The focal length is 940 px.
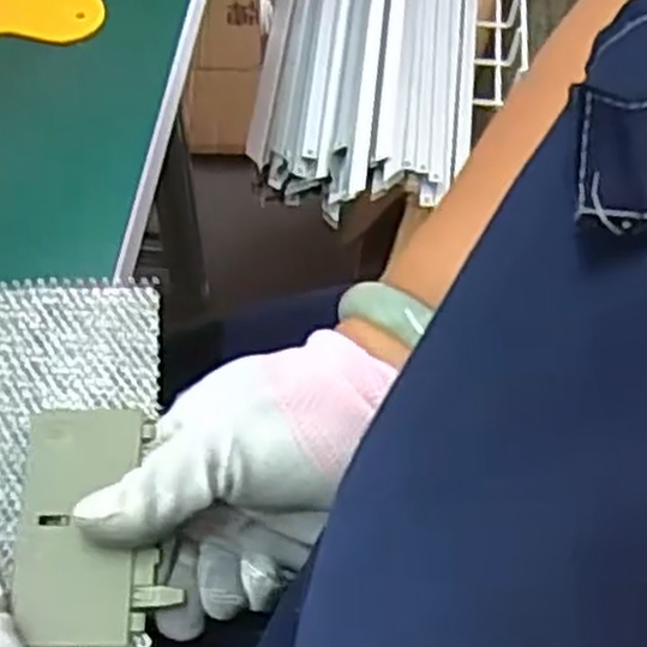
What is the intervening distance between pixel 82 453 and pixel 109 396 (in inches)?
1.02

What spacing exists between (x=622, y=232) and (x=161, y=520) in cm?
19.1

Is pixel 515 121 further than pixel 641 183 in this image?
Yes

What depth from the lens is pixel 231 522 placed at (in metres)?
0.34

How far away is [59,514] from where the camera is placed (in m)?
0.32

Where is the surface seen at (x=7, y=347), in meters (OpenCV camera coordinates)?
(-0.124, 0.010, 0.361)

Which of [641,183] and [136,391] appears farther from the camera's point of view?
[136,391]

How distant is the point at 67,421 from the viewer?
339 mm

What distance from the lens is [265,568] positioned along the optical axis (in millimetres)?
310

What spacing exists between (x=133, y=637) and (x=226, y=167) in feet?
3.62

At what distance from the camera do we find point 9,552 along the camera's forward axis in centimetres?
31.7

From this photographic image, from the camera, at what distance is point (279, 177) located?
0.61 metres

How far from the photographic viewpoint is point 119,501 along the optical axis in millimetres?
304

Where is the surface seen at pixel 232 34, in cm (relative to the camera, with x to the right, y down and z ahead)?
(-14.6, -45.8, 148.6)

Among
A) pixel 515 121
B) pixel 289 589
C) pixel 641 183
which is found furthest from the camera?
pixel 515 121

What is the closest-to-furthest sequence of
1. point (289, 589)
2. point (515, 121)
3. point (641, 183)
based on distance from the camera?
point (641, 183), point (289, 589), point (515, 121)

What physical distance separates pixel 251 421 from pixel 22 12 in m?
0.28

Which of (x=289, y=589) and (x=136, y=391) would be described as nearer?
(x=289, y=589)

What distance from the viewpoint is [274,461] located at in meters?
0.30

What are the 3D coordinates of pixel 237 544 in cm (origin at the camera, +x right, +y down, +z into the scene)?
(-3.1, 8.0, 33.7)

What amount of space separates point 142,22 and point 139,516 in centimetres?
38.8

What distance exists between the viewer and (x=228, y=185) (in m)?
1.33

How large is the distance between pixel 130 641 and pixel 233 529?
0.183 ft
